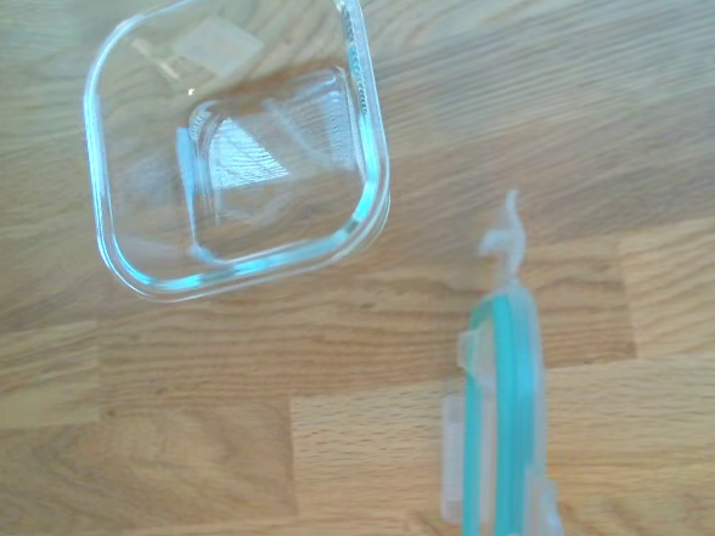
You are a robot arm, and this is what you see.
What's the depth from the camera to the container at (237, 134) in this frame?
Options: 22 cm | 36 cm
36 cm
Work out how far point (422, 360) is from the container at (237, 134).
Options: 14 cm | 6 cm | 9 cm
14 cm
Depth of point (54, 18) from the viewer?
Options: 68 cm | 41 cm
41 cm
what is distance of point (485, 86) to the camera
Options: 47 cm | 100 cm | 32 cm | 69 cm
32 cm
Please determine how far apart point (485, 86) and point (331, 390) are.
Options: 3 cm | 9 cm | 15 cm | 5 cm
15 cm
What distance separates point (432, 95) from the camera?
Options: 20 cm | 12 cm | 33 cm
33 cm
